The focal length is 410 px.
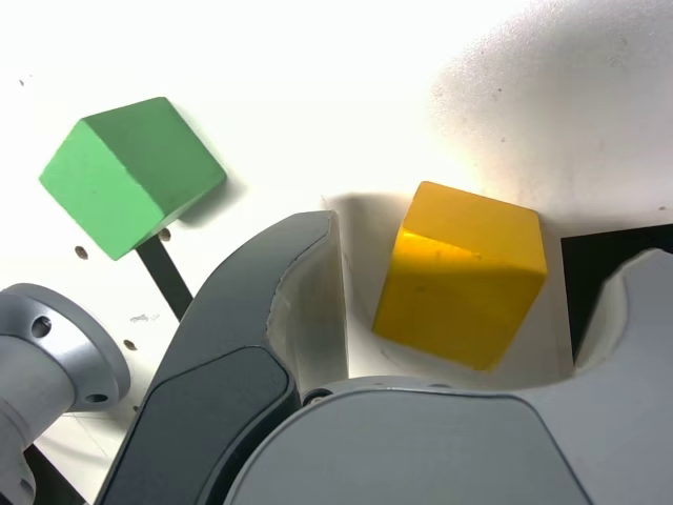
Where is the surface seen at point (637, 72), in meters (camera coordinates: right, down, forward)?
(0.083, -0.049, 0.111)

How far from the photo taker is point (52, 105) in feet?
0.59

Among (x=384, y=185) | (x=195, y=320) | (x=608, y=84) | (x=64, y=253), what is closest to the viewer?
(x=195, y=320)

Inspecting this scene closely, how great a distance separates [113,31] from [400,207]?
0.416ft

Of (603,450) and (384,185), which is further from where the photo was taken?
(384,185)

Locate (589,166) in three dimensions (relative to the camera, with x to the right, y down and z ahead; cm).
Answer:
(7.9, -2.7, 12.6)

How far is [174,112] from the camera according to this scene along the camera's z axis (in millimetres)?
160

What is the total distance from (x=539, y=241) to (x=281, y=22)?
0.11 m

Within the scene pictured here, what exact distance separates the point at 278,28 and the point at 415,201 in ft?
0.24

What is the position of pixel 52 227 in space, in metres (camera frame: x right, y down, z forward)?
(-0.154, -0.014, 0.223)

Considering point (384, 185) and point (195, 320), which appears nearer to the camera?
point (195, 320)

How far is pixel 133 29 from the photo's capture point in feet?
0.49

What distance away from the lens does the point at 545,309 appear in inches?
6.09

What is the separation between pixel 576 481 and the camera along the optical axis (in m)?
0.05

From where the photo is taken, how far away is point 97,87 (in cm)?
16.8

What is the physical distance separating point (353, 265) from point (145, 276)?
0.387 feet

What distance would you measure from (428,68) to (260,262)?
0.08 m

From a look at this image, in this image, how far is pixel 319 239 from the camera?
10.4 centimetres

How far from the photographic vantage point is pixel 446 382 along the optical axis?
18.9cm

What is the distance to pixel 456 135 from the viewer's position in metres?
0.13

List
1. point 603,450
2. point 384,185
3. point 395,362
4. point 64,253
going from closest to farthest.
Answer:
point 603,450, point 384,185, point 395,362, point 64,253

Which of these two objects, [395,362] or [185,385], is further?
[395,362]
